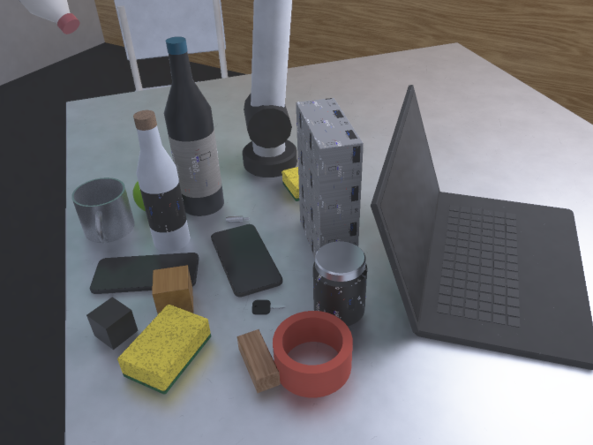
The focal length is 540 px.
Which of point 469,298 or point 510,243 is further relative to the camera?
point 510,243

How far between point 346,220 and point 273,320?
177mm

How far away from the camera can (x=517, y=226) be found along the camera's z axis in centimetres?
90.2

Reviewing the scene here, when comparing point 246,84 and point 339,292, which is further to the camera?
point 246,84

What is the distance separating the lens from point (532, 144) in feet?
3.73

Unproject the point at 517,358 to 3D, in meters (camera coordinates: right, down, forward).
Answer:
(0.289, 0.178, 0.704)

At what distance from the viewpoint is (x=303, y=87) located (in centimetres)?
139.6

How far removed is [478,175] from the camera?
1050 millimetres

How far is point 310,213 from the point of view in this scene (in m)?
0.85

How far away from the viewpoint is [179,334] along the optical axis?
71.2cm

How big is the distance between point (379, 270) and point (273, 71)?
395 mm

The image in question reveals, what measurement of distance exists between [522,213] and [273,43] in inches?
20.33

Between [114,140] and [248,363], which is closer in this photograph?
[248,363]

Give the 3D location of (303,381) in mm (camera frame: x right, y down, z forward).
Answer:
(8, 191, 653)

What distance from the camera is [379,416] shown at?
64.6 cm

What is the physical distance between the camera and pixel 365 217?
3.131 feet

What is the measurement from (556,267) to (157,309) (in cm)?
59.5

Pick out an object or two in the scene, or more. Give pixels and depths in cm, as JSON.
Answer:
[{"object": "mug", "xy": [106, 215], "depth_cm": 89.3}, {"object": "sponge", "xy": [165, 349], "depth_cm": 69.3}, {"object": "bottle", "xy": [191, 136], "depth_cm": 87.7}, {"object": "jar", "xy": [340, 281], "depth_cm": 70.1}]
